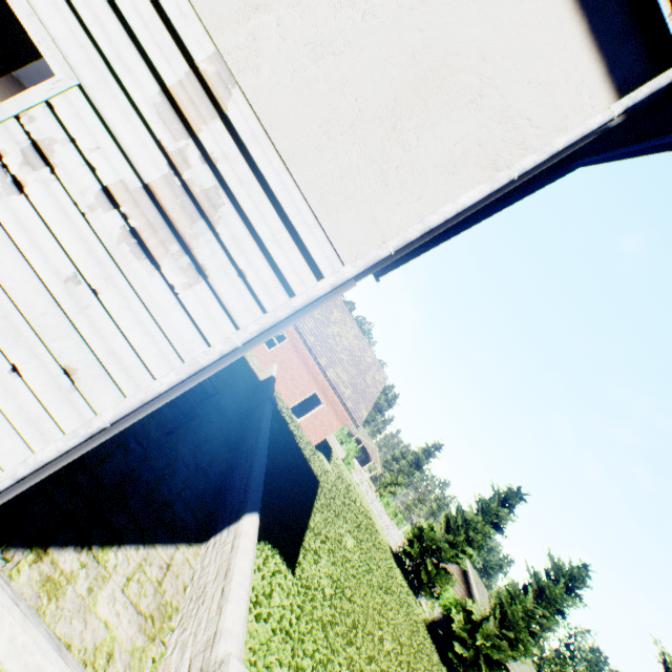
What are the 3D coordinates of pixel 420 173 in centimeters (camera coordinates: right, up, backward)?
(66, 127, -264)

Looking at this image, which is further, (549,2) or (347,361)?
(347,361)

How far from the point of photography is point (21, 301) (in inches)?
89.2

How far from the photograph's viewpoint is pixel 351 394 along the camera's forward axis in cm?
2392

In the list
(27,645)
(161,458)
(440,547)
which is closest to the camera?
(27,645)

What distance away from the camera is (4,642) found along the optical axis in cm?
235

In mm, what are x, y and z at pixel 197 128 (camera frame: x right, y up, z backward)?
(-975, 1465, -2373)

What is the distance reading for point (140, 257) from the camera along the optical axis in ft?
7.75

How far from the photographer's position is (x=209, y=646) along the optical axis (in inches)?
128

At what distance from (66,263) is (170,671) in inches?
151

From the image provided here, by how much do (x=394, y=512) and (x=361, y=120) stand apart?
80.1 meters

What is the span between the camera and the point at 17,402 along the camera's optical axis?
2.30 m

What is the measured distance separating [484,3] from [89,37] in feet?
9.53

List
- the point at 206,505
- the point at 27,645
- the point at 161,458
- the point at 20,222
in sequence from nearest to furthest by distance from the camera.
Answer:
the point at 20,222 < the point at 27,645 < the point at 161,458 < the point at 206,505

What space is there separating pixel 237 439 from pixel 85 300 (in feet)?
25.6

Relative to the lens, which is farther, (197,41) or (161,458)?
(161,458)

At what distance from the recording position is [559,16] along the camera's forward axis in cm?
274

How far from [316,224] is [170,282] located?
3.75ft

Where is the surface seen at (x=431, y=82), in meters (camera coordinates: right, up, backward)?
(0.74, 1.97, -2.61)

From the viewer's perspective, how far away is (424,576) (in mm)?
25750

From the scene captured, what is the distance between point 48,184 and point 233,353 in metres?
1.65

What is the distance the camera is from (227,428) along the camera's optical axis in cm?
911

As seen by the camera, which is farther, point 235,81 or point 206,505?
point 206,505
